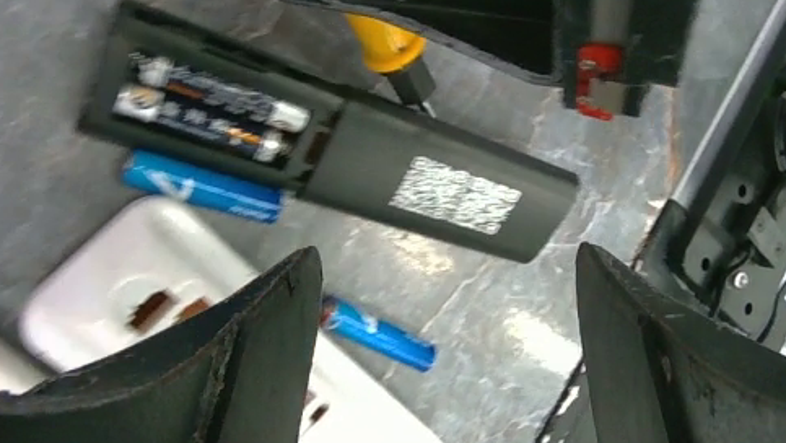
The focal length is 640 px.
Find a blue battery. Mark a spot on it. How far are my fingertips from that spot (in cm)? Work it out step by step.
Where the fingertips would meet: pixel (445, 266), depth ≈ 14.9 cm
Blue battery: pixel (155, 173), depth ≈ 17.0 cm
Ahead = object depth − fingertip depth = 17.0 − 14.9 = 2.1 cm
Right of the fingertips ≈ -7.8 cm
Down from the fingertips ≈ -2.2 cm
Straight-line distance = √(ahead² + right² + down²) = √(2.1² + (-7.8)² + (-2.2)²) = 8.4 cm
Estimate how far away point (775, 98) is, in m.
0.297
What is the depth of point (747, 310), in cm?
29.9
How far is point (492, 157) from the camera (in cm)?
20.5
